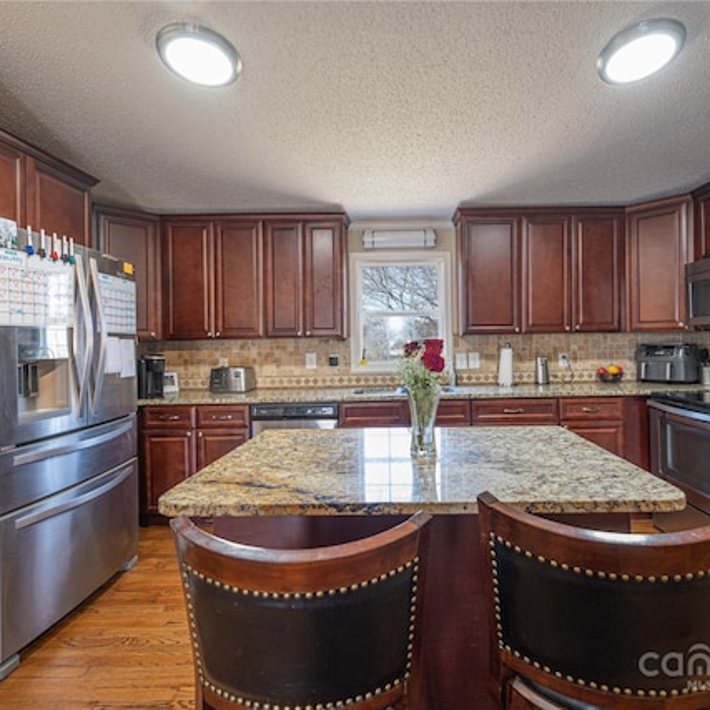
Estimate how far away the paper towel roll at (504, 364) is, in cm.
376.2
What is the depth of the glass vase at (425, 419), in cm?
152.2
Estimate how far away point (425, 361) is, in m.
1.421
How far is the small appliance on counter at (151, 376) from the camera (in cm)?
344.7
